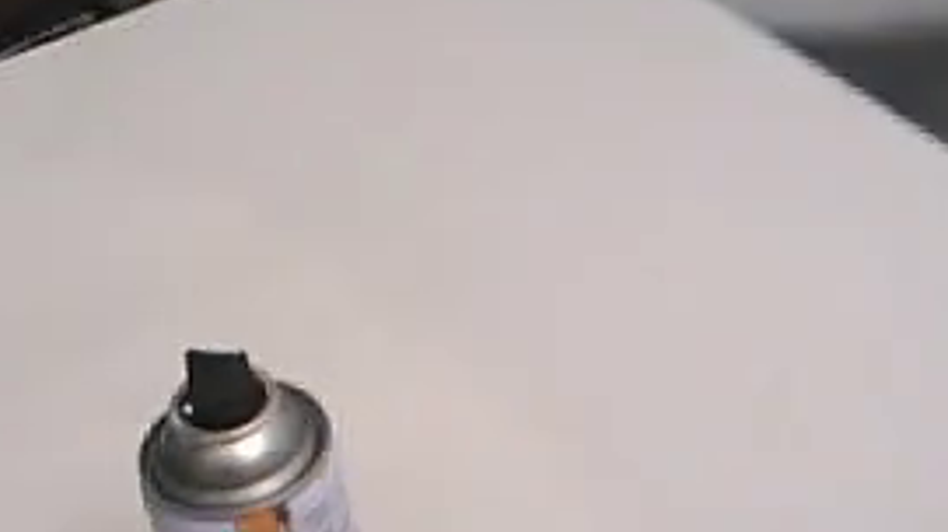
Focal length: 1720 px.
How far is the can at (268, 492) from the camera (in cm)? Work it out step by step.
True size: about 5.7 cm
Opposite edges: (152, 520), (340, 476)
Size in the image = sqrt((340 - 152)^2 + (520 - 476)^2) = 193 px
Distance = focal length * true size / size in the image = 1720 * 5.7 / 193 = 50.8 cm
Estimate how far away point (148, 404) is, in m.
0.75
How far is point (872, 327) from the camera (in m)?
0.71
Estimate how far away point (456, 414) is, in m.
0.71
